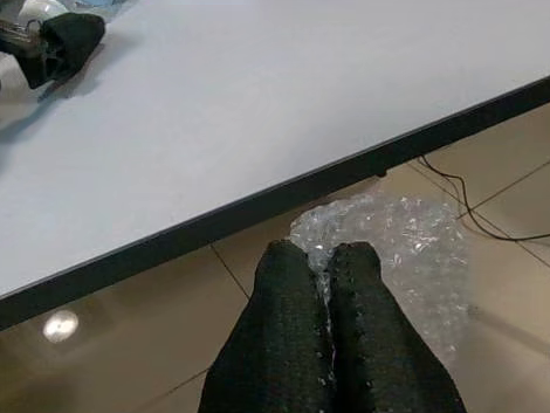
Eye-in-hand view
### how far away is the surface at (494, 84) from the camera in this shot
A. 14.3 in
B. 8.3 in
B

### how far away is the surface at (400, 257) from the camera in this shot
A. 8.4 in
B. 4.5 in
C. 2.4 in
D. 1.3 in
B

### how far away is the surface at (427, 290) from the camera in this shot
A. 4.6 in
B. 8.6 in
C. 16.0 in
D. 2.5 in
A

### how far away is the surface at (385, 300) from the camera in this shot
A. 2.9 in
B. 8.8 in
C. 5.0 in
A

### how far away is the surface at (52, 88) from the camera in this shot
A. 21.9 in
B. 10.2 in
B

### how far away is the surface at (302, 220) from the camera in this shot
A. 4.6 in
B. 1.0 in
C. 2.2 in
A

